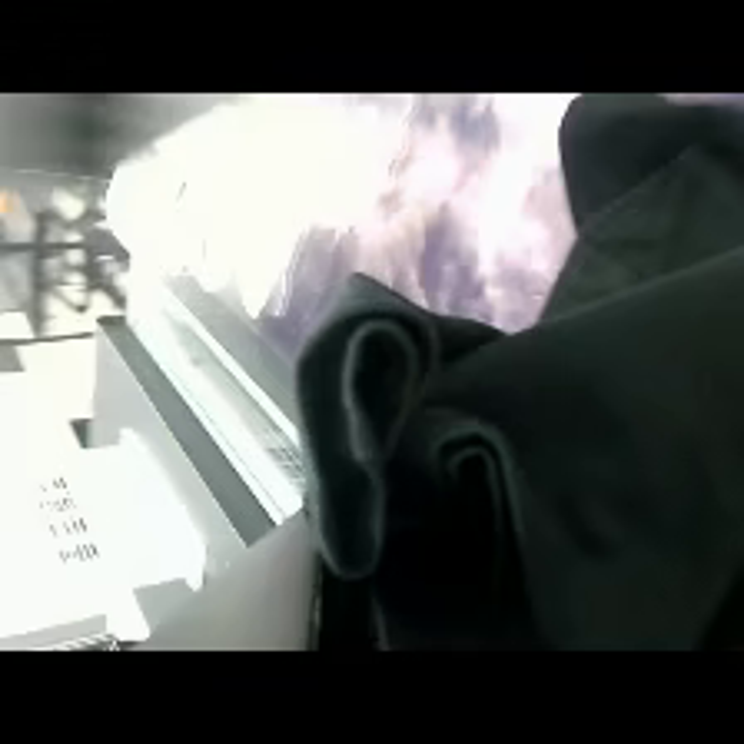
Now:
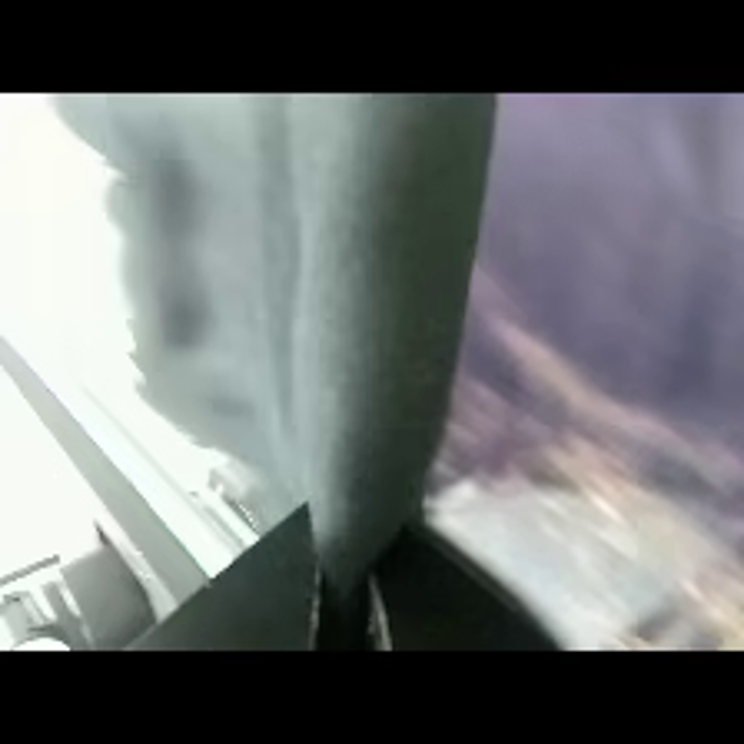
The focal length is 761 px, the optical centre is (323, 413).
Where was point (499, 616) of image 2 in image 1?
on the gripper
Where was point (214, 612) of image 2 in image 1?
on the gripper
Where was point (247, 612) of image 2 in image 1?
on the gripper
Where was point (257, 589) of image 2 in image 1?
on the gripper
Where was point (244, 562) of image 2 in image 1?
on the gripper
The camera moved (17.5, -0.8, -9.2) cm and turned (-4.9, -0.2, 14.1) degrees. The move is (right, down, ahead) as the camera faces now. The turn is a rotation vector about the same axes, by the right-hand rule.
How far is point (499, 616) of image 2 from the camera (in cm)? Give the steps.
Same point in image 1: it moves with the camera, so can't triangulate
Depth ≈ 10.8 cm
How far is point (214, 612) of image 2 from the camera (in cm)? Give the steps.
Same point in image 1: it moves with the camera, so can't triangulate
Depth ≈ 10.7 cm
